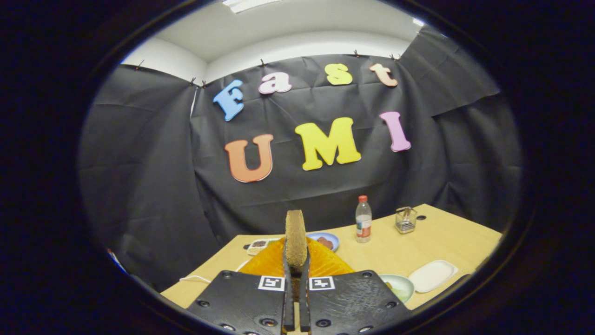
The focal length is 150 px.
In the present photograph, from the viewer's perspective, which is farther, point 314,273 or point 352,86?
point 352,86

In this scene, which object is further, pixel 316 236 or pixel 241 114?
pixel 241 114

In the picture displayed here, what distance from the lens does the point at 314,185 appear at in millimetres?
885

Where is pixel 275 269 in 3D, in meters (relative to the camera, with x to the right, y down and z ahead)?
(-0.018, 0.077, 0.079)

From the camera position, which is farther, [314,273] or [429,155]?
[429,155]

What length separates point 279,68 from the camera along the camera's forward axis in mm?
897

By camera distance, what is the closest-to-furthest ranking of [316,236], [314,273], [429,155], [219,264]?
[314,273] → [219,264] → [316,236] → [429,155]

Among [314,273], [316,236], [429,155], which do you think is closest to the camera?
[314,273]

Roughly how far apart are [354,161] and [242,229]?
906 millimetres

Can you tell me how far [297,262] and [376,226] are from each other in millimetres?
734

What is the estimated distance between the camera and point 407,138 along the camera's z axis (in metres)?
0.83

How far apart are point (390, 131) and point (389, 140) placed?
70 mm

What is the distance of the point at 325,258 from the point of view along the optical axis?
9.3 cm

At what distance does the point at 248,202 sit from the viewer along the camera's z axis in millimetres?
886

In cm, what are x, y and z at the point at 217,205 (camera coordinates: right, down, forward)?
(-58.4, 28.3, 89.1)

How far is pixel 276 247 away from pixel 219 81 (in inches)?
56.98

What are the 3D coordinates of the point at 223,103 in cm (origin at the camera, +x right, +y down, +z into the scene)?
(-60.1, -58.2, 92.4)

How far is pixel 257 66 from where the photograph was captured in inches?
35.72

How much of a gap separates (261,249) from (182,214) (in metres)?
0.58

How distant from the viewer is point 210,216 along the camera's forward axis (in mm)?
860

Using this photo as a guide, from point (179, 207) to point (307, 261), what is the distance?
965 mm

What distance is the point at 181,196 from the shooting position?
0.70 metres

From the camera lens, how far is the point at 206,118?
91.2 centimetres
